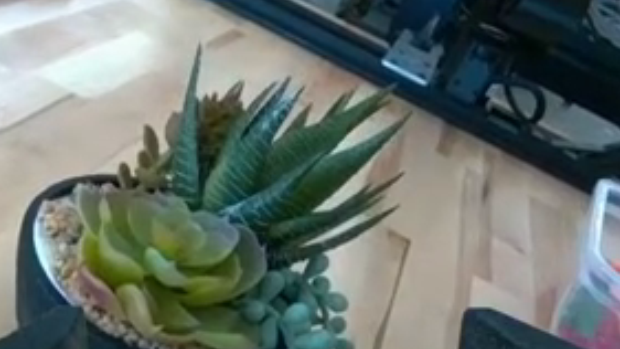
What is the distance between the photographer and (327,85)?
64.0 cm

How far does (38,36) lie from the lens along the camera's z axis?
1.573 feet

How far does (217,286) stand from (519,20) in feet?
1.783

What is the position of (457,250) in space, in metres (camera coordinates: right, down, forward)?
(0.093, 0.050, 0.478)

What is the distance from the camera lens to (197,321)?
21.1cm

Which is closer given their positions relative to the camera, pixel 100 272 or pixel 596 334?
pixel 100 272

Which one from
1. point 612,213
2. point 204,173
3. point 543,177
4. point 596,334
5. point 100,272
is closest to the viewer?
point 100,272

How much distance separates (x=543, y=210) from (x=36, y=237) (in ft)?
1.526

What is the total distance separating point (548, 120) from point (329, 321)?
2.062 feet

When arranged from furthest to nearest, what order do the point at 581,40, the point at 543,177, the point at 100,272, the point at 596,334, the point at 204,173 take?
the point at 581,40 → the point at 543,177 → the point at 596,334 → the point at 204,173 → the point at 100,272

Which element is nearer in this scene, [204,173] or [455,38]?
[204,173]

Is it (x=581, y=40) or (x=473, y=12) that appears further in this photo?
(x=581, y=40)

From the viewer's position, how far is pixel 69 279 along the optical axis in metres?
0.206

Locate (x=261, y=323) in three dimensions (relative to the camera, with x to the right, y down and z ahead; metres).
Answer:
(-0.016, 0.048, 0.228)

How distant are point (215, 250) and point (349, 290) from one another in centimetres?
17.3

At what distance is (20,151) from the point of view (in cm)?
35.8

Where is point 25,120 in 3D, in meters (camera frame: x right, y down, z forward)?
(-0.160, -0.031, 0.384)

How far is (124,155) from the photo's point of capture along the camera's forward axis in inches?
15.77

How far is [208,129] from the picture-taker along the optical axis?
0.831 ft

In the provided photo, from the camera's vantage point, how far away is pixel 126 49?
1.716ft

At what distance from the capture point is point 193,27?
0.617m

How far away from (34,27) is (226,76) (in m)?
0.148

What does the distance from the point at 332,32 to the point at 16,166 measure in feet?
1.453
